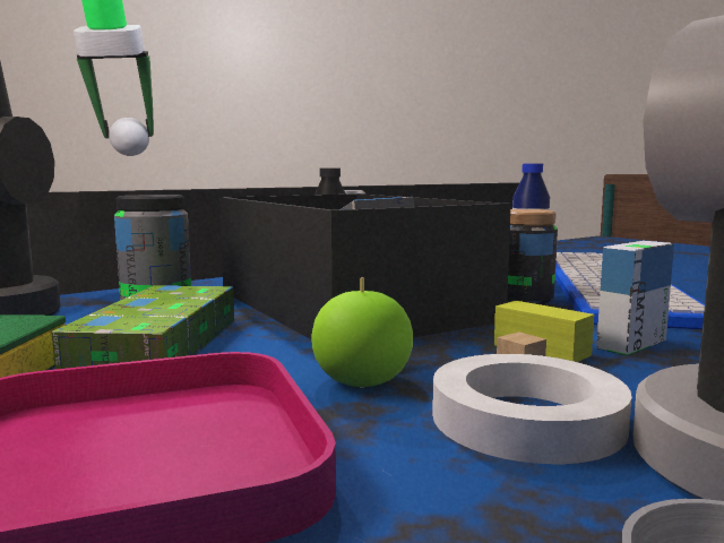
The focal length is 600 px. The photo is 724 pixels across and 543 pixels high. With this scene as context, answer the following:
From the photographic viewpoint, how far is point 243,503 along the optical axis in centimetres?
24.3

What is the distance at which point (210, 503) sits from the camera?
0.24 meters

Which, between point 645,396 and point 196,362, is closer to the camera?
point 645,396

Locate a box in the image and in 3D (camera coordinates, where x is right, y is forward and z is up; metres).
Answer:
(146,327), at (-0.162, 0.450, -0.042)

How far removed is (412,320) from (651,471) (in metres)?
0.27

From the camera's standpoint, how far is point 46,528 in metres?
0.22

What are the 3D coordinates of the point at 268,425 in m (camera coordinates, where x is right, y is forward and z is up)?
(-0.055, 0.356, -0.092)

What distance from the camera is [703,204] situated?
11.66 inches

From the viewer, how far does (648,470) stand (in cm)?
30.9

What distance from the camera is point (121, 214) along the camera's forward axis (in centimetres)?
62.3

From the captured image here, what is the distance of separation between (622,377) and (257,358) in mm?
269

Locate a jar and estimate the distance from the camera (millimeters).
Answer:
[152, 242], 621 millimeters

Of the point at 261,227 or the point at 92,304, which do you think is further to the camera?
the point at 92,304

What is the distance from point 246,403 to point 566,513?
208 millimetres

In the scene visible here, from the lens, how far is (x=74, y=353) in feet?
1.45

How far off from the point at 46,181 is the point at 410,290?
16.06 inches

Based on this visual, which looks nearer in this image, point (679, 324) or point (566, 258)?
point (679, 324)

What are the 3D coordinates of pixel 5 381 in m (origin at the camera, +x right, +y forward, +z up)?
(-0.221, 0.371, -0.068)

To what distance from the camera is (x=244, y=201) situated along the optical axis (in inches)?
26.30
